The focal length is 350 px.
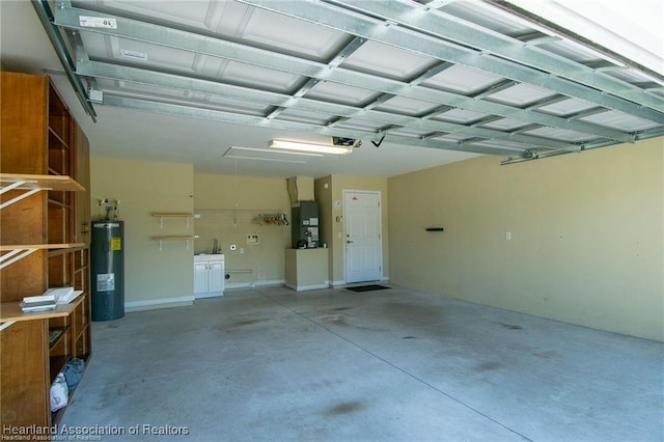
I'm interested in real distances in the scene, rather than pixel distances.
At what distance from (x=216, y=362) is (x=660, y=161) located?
520cm

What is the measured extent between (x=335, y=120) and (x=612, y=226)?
3.60 meters

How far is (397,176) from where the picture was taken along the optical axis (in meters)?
7.86

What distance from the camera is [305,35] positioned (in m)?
2.07

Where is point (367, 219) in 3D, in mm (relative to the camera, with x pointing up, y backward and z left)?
(36, -8078, -817)

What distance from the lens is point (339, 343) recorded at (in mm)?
3994

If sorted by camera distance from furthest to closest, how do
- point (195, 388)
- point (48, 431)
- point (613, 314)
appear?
point (613, 314), point (195, 388), point (48, 431)

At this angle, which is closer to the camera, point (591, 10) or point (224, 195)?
point (591, 10)

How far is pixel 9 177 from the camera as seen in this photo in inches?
71.8

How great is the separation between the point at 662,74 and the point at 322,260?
6.33 m

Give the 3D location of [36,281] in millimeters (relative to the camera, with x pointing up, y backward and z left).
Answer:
(-390, -2273, 1896)

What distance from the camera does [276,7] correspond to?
1.62 metres

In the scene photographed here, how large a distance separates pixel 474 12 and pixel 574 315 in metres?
4.43

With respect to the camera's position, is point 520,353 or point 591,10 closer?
point 591,10

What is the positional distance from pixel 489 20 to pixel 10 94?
2875 mm

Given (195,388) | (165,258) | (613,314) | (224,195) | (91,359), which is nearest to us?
(195,388)

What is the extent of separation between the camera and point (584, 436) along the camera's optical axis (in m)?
2.21

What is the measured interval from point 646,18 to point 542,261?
4.15 meters

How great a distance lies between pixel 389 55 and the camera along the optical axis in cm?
231

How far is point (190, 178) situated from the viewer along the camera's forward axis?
6.24 metres

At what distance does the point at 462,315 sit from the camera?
17.0 ft

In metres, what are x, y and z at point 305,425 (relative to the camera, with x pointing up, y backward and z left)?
(-1.37, -2.37, 0.18)
